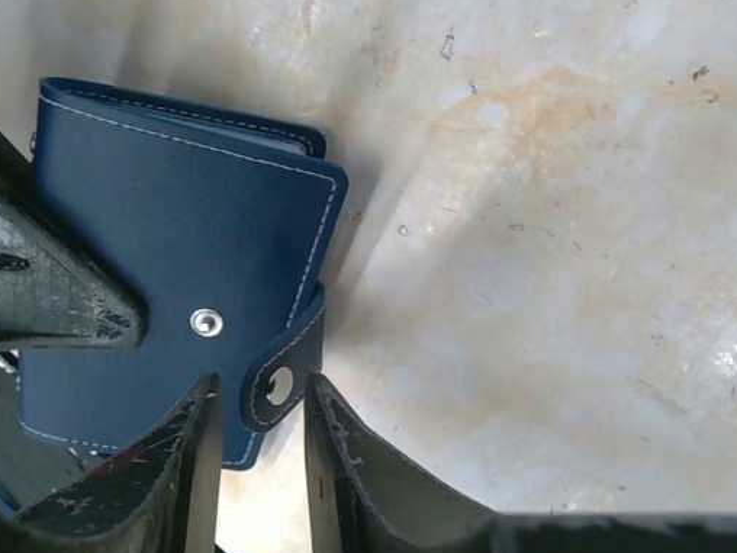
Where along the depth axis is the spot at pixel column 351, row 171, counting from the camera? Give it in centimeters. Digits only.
17.2
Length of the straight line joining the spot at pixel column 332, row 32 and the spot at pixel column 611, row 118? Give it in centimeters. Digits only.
7.1
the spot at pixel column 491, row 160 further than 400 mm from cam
no
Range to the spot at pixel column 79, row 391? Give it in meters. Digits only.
0.169
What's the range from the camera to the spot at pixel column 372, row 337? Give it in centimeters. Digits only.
18.1
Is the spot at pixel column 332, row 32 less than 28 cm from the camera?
yes
